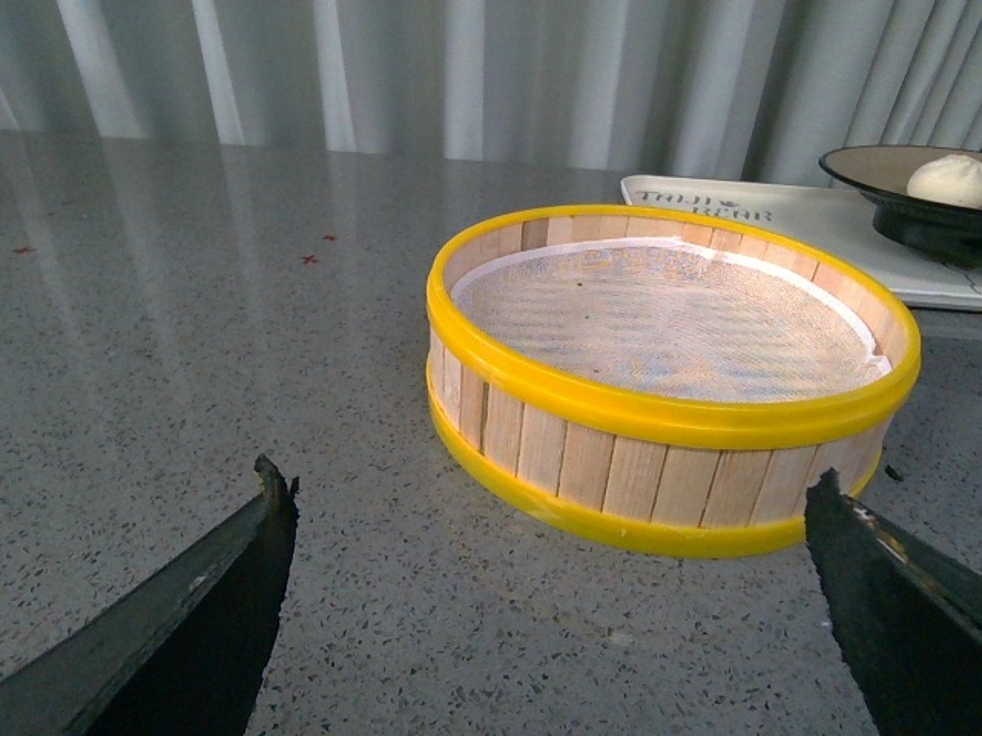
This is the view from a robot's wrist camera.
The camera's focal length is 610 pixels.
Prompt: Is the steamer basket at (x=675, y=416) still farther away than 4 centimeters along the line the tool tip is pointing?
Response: yes

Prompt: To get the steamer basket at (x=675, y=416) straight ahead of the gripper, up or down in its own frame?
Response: down

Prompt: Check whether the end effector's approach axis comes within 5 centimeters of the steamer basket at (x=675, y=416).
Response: no

